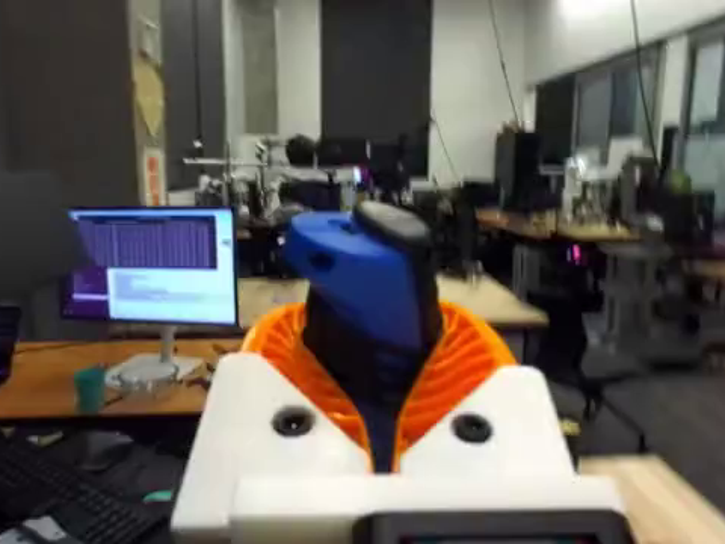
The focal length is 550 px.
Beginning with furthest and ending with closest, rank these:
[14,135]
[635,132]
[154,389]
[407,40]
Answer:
1. [407,40]
2. [635,132]
3. [14,135]
4. [154,389]

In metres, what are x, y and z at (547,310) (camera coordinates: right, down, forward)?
(0.836, 0.174, 2.487)

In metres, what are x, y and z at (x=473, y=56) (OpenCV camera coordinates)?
(1.536, -2.983, 7.575)

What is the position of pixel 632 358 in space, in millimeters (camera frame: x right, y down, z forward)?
(1332, 429, 2715)

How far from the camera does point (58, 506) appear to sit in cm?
89.7

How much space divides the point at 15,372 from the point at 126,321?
37.7 cm

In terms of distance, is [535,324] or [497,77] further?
[497,77]

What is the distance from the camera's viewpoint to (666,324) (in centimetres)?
421.1

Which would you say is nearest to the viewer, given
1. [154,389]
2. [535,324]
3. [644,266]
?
[154,389]

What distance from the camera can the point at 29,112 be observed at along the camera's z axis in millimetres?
2839

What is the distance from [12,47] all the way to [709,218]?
15.336 ft

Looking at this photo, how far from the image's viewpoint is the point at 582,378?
8.217 ft

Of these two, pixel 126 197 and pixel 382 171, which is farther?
pixel 382 171

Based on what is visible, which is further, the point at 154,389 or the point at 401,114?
the point at 401,114

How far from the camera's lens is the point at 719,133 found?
5637mm

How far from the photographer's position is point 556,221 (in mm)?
5316

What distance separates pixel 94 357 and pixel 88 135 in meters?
1.53

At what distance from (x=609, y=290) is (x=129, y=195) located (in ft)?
10.89

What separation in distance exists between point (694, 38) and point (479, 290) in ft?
16.15

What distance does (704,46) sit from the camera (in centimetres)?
579.7

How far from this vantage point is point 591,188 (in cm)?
498.4

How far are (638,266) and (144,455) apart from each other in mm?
3713

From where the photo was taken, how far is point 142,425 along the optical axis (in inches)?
57.90
